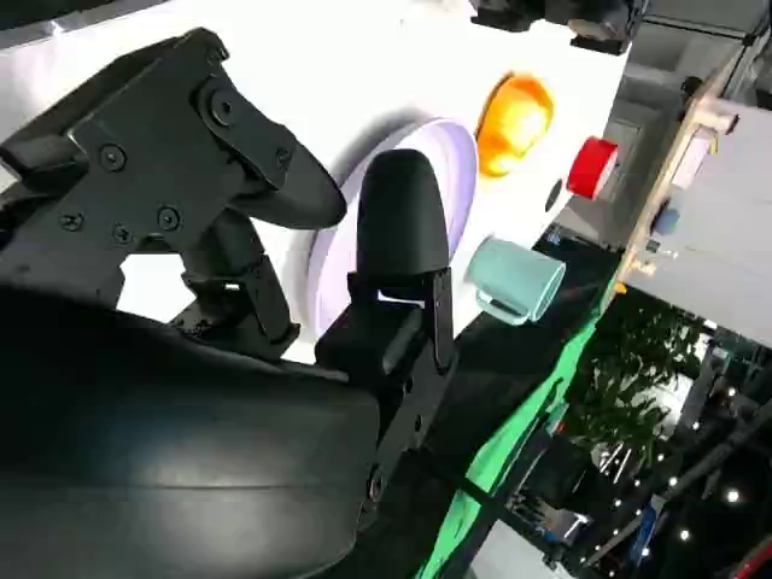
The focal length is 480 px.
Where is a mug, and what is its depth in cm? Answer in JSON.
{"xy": [518, 281], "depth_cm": 54.7}
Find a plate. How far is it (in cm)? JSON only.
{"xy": [452, 169], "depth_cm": 39.3}
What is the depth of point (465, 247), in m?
0.530
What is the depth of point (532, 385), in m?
1.008
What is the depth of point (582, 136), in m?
0.718
